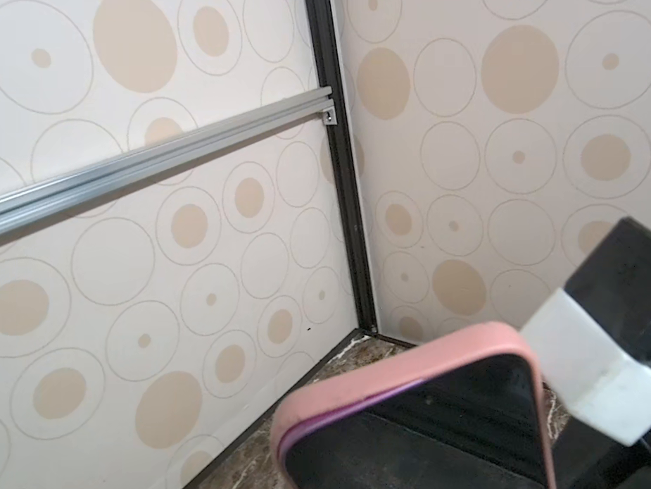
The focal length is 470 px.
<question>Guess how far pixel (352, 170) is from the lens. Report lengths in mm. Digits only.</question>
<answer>884</answer>
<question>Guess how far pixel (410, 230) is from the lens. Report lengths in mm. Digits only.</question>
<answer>855</answer>
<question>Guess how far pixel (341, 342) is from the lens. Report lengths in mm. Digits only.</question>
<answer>949</answer>
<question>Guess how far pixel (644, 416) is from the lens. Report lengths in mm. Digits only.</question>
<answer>117</answer>
